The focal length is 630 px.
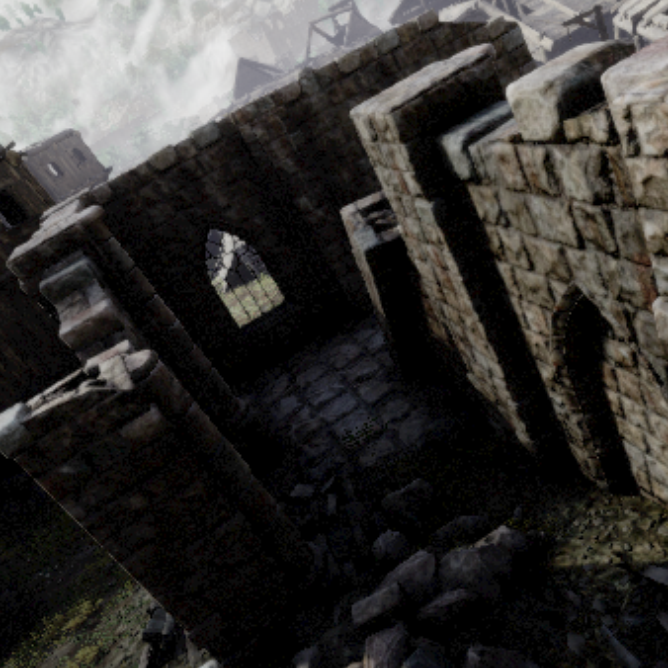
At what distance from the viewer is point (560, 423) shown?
8065 millimetres

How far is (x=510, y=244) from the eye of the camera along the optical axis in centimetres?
650

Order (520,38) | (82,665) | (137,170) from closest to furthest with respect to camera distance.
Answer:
(82,665), (137,170), (520,38)

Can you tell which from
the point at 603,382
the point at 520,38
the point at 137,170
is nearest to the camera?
the point at 603,382

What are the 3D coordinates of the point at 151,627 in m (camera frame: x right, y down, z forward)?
(-2.82, 4.66, 10.13)

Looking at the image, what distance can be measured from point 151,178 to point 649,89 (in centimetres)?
1415

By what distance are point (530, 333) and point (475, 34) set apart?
41.9 ft

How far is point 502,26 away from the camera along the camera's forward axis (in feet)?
56.7

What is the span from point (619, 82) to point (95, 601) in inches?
512

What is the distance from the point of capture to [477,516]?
850 cm

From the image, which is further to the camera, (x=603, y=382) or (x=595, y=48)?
(x=603, y=382)

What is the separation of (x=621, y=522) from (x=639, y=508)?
0.30 metres

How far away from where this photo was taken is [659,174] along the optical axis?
3.46 metres

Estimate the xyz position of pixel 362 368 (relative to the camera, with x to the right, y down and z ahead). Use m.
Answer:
(0.77, 0.86, 15.21)

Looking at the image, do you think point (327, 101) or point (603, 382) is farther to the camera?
point (327, 101)

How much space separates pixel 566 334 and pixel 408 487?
14.5 feet

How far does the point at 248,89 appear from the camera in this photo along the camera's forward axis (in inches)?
2734

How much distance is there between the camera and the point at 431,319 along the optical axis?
10840 mm

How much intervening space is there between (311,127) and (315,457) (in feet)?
28.1

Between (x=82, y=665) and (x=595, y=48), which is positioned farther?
(x=82, y=665)

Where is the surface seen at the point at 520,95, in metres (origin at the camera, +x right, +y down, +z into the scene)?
(1.47, -1.83, 4.85)

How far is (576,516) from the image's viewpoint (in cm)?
782

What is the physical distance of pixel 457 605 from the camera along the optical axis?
6667mm
